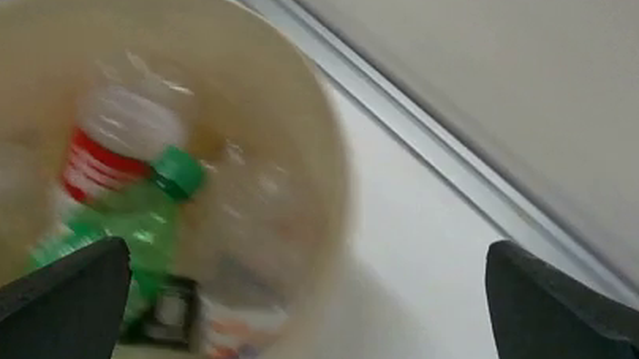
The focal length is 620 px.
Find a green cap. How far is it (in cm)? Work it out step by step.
Pixel: (179, 174)
Endpoints: (159, 154), (195, 190)
Span in the image = sqrt((195 - 159)^2 + (190 - 154)^2) = 51 px
Actual span: about 2.9 cm
Distance = focal length * actual span / span in the image = 620 * 2.9 / 51 = 35.3 cm
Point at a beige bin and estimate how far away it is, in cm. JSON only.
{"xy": [7, 75], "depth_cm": 34.2}
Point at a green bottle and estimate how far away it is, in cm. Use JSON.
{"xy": [136, 214], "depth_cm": 35.6}
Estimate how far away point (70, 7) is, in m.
0.332
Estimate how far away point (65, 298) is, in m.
0.115
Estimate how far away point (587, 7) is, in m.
0.400
